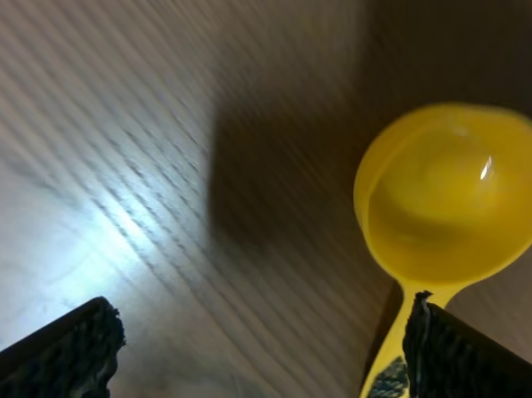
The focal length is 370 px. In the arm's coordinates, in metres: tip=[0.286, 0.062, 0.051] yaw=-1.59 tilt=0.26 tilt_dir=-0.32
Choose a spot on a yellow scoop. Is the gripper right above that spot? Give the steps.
Yellow scoop: pixel (457, 178)
Spot straight below the gripper: (251, 243)
Gap right in the picture ≈ 0.079 m
Gap up in the picture ≈ 0.031 m
Picture right, in the arm's axes = (cos(yaw), sin(yaw)) = (cos(-1.59), sin(-1.59)) = (-0.019, -1.000)
Picture up, in the arm's axes = (-sin(yaw), cos(yaw)) = (1.000, -0.019)
Move = gap right · picture right + gap up · picture up = 0.079 · (-0.019, -1.000) + 0.031 · (1.000, -0.019) = (0.029, -0.080) m
Goal = tip + move = (0.286, 0.062) + (0.029, -0.080) = (0.315, -0.018) m
Distance to move = √(0.029² + (-0.080)²) = 0.085 m
Lined up (within 0.02 m)? 0.085 ≥ 0.02, so no
